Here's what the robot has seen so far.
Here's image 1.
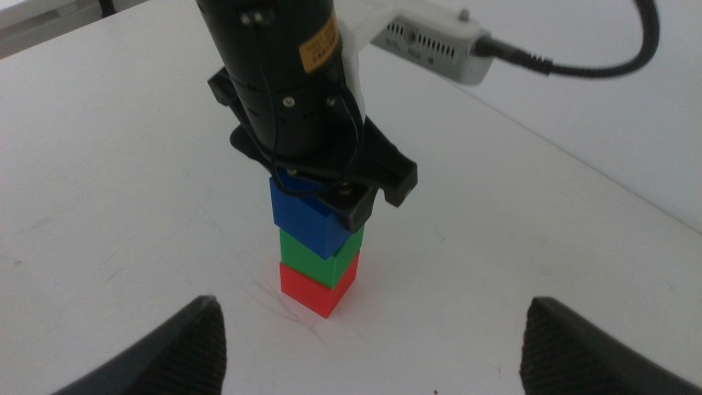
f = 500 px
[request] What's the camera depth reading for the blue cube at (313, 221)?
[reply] 13 inches
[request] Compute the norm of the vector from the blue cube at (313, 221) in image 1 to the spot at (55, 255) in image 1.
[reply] 11 inches
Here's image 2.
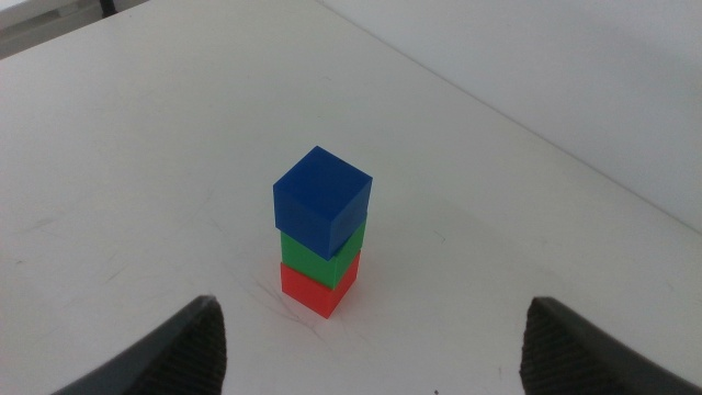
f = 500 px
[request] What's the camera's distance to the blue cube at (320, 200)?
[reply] 13 inches
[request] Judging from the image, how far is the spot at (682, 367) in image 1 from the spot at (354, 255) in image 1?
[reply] 12 inches
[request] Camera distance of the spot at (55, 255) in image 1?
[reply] 18 inches
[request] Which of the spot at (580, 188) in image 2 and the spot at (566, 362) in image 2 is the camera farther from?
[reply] the spot at (580, 188) in image 2
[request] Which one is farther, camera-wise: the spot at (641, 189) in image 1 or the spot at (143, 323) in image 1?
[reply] the spot at (641, 189) in image 1
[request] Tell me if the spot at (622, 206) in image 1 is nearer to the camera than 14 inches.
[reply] no
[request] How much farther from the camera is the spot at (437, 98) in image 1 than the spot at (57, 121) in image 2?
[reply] 4 inches
